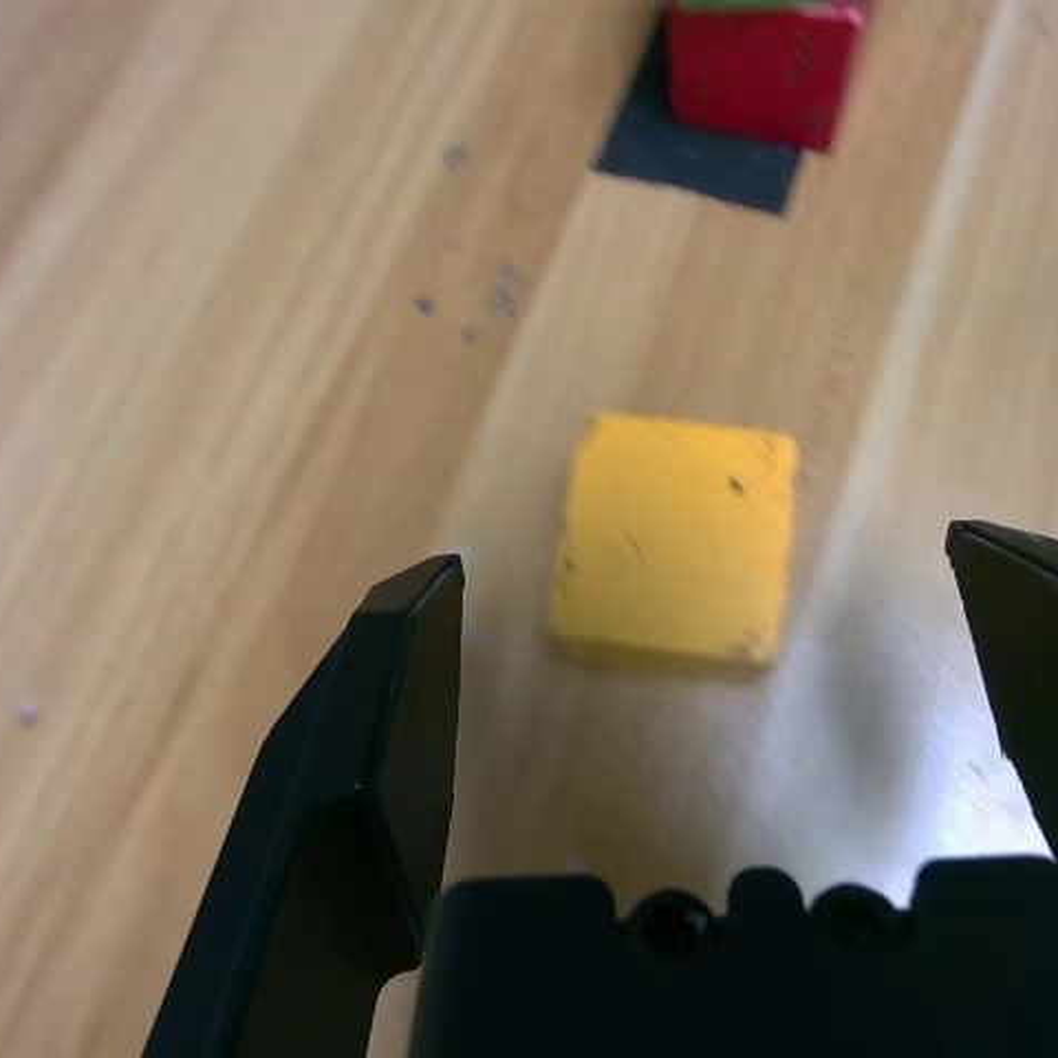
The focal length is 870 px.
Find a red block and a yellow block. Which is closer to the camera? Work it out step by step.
Red block: pixel (761, 73), depth ≈ 19.8 cm
Yellow block: pixel (679, 541), depth ≈ 17.1 cm
Depths: 17.1 < 19.8
Closer to the camera: yellow block
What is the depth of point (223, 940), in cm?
6.5
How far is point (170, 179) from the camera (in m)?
0.23
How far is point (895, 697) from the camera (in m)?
0.18
